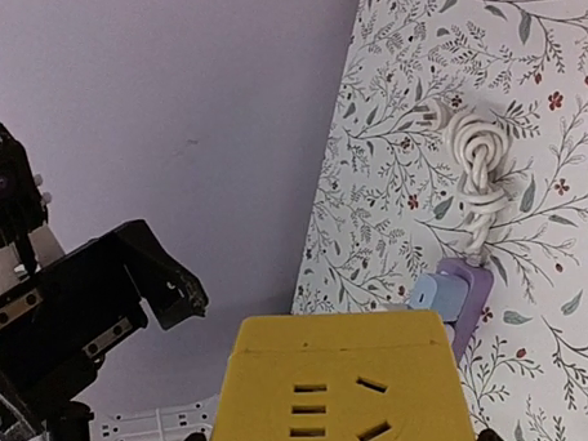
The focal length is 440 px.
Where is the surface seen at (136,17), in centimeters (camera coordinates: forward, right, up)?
(57.2, -23.6, 29.5)

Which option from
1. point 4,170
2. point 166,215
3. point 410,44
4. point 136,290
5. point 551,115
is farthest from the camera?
point 166,215

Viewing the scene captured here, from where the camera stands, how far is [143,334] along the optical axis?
27.56 inches

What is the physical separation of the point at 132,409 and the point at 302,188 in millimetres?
507

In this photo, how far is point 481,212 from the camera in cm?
36.1

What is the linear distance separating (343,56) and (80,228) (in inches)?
20.14

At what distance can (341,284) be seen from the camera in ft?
2.017

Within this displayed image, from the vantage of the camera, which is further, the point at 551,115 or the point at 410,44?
the point at 410,44

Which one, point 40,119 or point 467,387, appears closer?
point 467,387

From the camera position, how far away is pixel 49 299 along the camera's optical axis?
8.83 inches

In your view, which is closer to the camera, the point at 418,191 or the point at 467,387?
the point at 467,387

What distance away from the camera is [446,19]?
468mm

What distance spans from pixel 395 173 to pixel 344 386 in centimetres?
46.1

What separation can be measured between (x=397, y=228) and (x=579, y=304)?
251 millimetres

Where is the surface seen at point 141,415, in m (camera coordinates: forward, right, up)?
(0.512, -0.203, -0.250)

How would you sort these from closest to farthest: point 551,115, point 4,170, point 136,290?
point 4,170 < point 136,290 < point 551,115

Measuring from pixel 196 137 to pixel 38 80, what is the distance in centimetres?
25.9

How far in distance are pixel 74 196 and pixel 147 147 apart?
13.3 cm

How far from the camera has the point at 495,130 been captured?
0.367 meters

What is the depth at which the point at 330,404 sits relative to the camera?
0.301 ft

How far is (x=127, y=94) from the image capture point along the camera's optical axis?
599mm

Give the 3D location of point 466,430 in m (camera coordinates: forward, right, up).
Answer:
(0.080, 0.035, -0.044)

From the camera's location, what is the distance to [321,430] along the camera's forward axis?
0.282 feet
